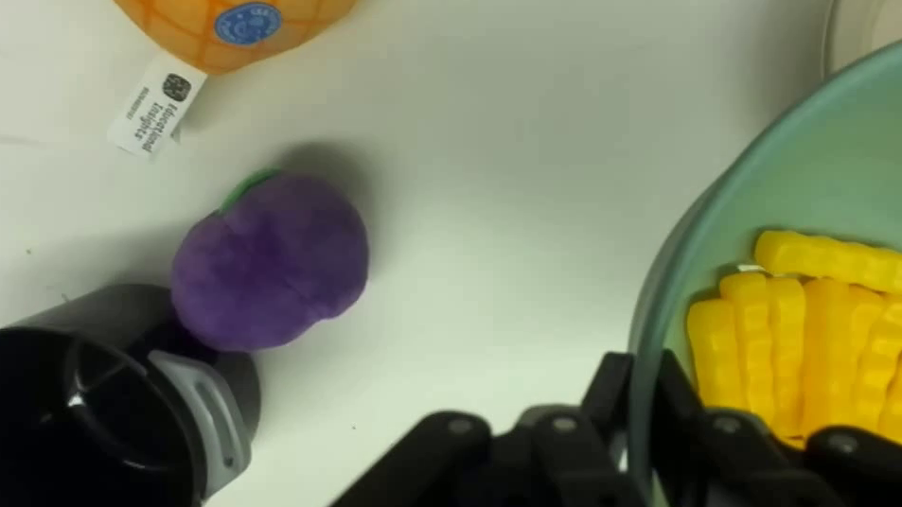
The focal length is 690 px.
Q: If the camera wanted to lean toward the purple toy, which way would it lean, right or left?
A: Left
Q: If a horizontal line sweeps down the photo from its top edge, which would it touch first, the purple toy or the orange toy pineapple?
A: The orange toy pineapple
